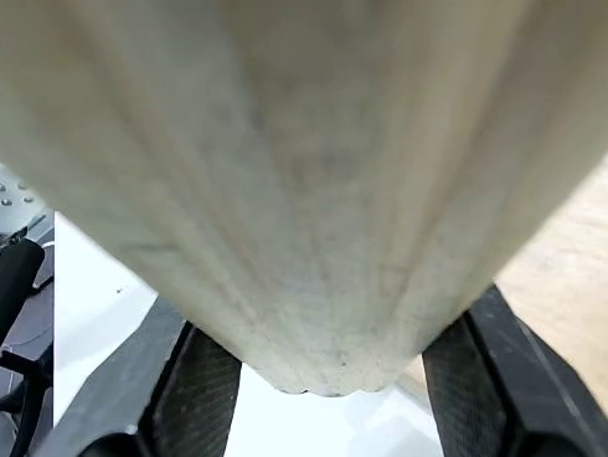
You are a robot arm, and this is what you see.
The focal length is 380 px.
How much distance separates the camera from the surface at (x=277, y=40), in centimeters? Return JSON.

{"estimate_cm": 3.2}

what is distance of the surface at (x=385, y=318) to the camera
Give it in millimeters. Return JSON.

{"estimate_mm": 62}

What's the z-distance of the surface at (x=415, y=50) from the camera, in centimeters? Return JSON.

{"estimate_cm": 3.2}

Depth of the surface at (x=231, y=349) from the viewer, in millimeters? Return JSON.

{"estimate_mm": 73}

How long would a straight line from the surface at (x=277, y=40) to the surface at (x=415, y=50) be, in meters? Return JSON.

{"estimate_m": 0.012}

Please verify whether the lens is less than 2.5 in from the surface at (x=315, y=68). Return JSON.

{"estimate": true}

